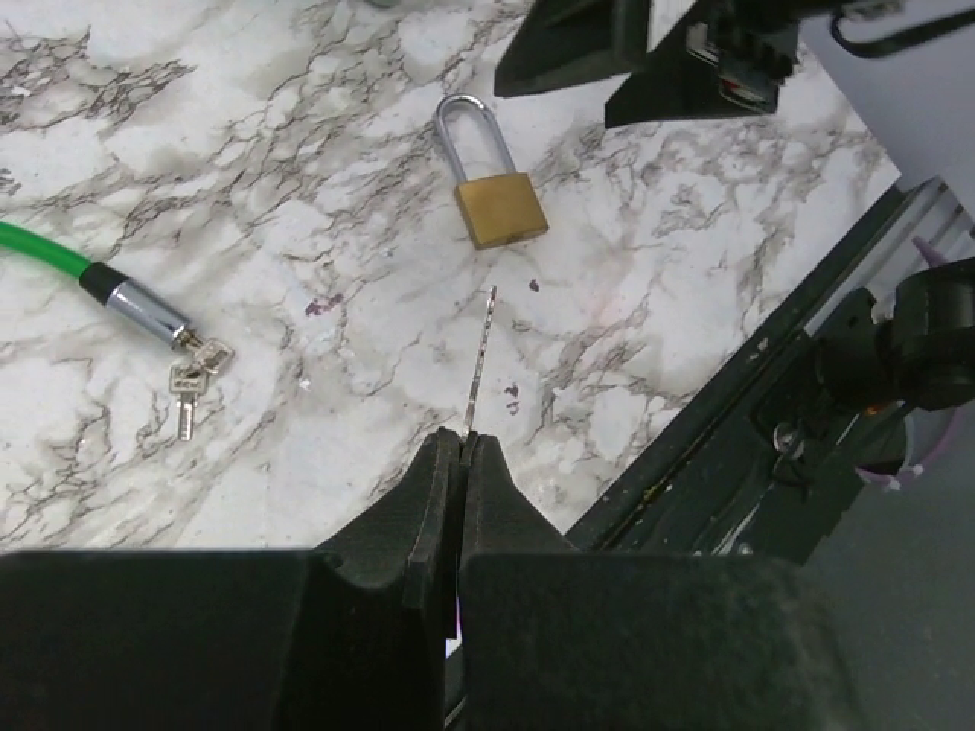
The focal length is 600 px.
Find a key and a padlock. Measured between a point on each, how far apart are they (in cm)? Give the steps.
Key: pixel (188, 376), depth ~ 32.4 cm
Padlock: pixel (503, 212), depth ~ 40.6 cm
Difference in the image plane ~ 20.6 cm
Depth difference = 40.6 - 32.4 = 8.2 cm
Distance = sqrt(difference in the image plane**2 + depth difference**2) = sqrt(20.6**2 + 8.2**2) = 22.2 cm
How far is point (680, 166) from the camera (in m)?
0.503
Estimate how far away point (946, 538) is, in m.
0.511
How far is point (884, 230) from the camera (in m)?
0.590
